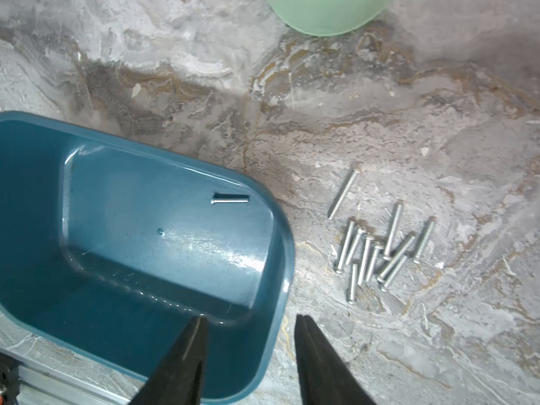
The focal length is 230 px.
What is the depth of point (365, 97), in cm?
17.1
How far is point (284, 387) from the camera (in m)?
0.233
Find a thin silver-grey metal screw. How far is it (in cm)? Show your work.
Position in the image: (427, 230)
Edge pixels: (414, 262), (433, 216)
Span in pixels = sqrt((433 - 414)^2 + (262 - 216)^2) = 50 px
True span: about 3.7 cm
Distance from the camera = focal length * true span / span in pixels = 230 * 3.7 / 50 = 17.0 cm
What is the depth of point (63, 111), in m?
0.222
